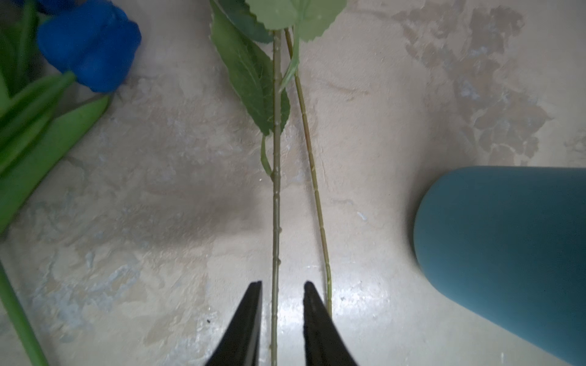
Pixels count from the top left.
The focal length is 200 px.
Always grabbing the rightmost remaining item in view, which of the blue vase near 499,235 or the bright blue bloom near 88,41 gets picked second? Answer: the bright blue bloom
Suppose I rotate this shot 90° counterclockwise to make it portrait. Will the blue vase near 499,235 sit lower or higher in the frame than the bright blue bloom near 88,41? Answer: higher
